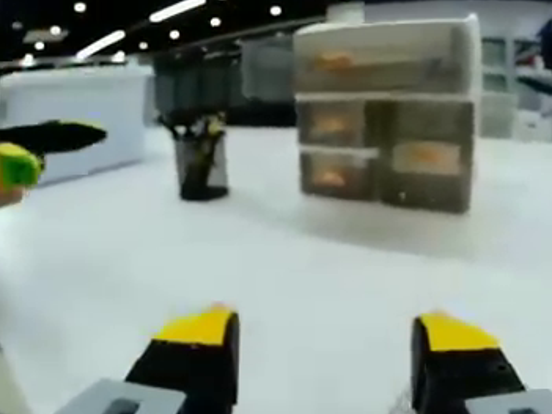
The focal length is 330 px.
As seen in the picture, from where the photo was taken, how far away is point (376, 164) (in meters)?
0.39

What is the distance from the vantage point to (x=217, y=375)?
76mm

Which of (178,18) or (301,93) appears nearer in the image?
(301,93)

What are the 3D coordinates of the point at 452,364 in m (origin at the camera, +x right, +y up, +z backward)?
(0.044, -0.044, -0.073)

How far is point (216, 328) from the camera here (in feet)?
0.32

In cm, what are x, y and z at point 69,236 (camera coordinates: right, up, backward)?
(-26.6, -4.7, -37.0)

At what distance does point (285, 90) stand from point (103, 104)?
58.1cm

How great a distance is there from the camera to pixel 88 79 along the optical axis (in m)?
0.64

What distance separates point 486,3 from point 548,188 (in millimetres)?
5220

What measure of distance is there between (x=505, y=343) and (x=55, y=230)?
0.50 meters

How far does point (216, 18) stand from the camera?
5.14 m

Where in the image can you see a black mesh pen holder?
(202, 159)

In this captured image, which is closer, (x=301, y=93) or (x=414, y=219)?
(x=301, y=93)

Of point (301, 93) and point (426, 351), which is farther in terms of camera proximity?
point (301, 93)

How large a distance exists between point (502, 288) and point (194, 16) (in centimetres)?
615.2

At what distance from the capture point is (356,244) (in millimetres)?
321

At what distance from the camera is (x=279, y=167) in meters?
0.68

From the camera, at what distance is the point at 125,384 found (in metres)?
0.06
